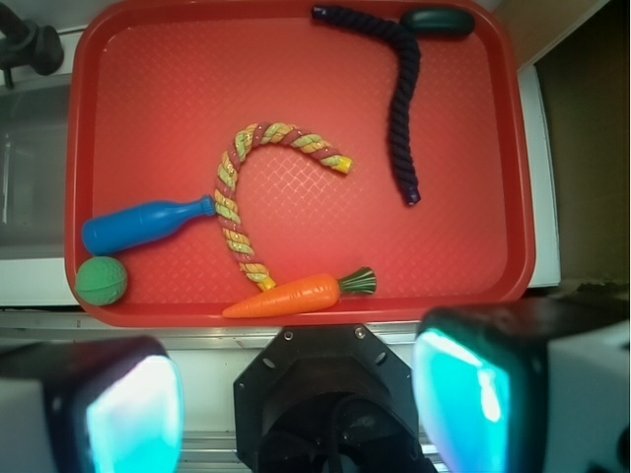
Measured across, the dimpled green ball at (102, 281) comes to 3.8 cm.
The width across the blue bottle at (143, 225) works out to 3.0 cm.
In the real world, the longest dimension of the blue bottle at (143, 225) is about 11.3 cm.
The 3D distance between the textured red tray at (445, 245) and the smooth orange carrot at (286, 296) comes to 15.0 cm.
